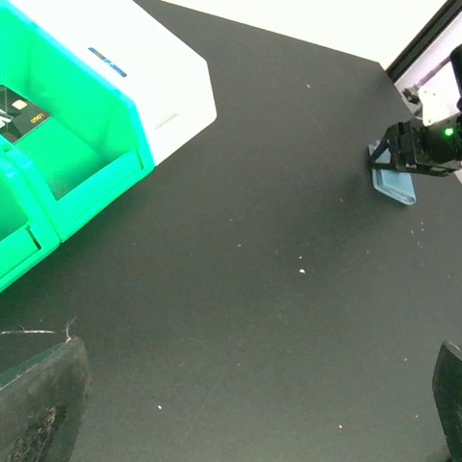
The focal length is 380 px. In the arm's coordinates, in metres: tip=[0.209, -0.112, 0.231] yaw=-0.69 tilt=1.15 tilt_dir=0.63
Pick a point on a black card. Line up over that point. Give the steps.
Black card: at (10, 113)
Going straight down, the gripper lands at: (106, 454)
Gap right in the image ≈ -0.152 m
Gap up in the image ≈ 0.265 m
Image right, in the arm's axes = (cos(yaw), sin(yaw)) = (cos(-0.69), sin(-0.69)) = (0.771, -0.637)
Image up, in the arm's axes = (-sin(yaw), cos(yaw)) = (0.637, 0.771)
Move = gap right × image right + gap up × image up = -0.152 × (0.771, -0.637) + 0.265 × (0.637, 0.771) = (0.052, 0.301) m
Goal = tip + move = (0.209, -0.112) + (0.052, 0.301) = (0.261, 0.189) m
Length of the move = √(0.052² + 0.301²) = 0.305 m
Lined up already (within 0.02 m)? 0.305 ≥ 0.02, so no
